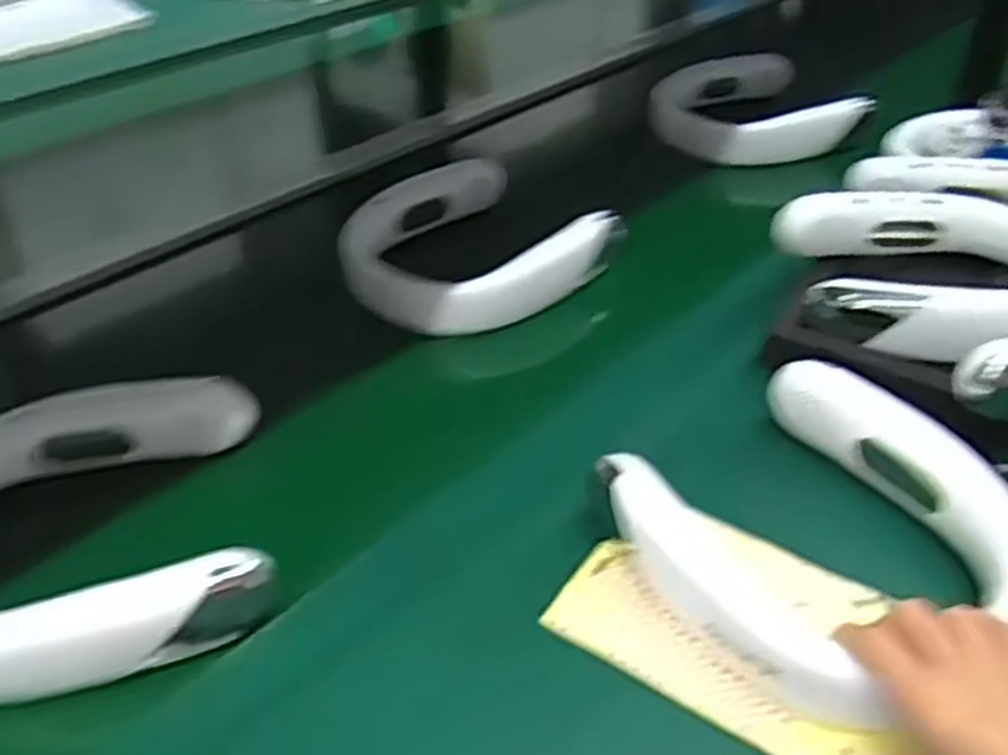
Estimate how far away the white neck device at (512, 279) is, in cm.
78.8
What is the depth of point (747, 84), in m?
0.981
